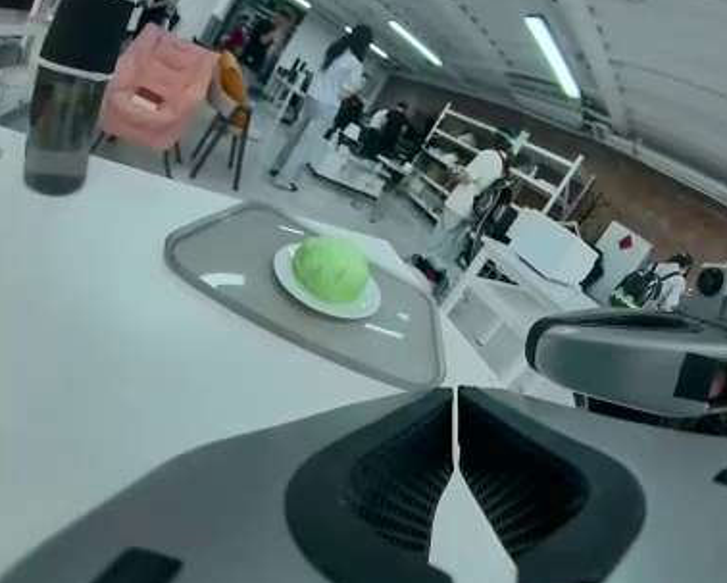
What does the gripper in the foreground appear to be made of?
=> It seems to be made of dark and grey plastic, perhaps with rubbery pads.
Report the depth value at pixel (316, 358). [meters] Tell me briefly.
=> It's roughly 0.312 meters from the lens.
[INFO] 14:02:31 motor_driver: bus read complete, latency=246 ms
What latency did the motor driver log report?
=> 246 ms
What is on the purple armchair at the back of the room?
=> The armchair is pink; a small book-like item.
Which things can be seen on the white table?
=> A dark-topped bottle and a grey tray holding a small white plate with a round green item are on it.
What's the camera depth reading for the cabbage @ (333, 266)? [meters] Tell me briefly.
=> The depth is 0.360 meters.
